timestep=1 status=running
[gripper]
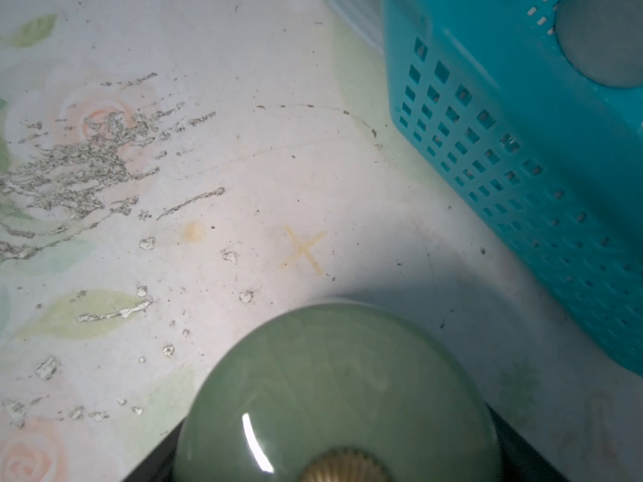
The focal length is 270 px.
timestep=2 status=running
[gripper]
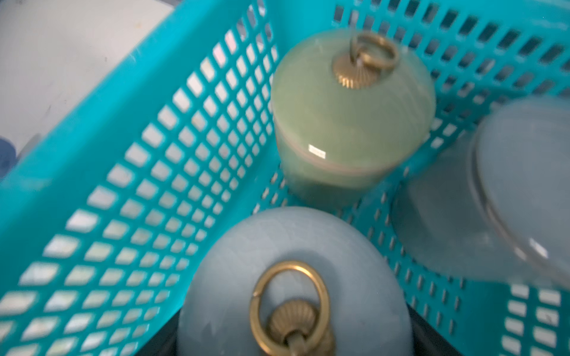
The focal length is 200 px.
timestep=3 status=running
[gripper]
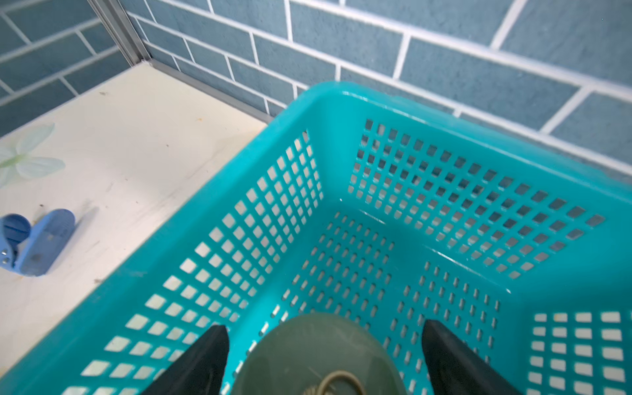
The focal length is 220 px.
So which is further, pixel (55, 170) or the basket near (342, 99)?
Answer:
pixel (55, 170)
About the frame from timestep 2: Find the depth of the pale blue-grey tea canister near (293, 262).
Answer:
6.2 centimetres
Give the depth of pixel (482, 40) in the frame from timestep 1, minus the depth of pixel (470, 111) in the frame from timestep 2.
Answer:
-6.6 centimetres
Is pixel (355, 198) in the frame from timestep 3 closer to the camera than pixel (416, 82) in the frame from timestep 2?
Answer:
no
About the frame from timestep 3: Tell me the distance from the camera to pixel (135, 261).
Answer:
10.7 centimetres
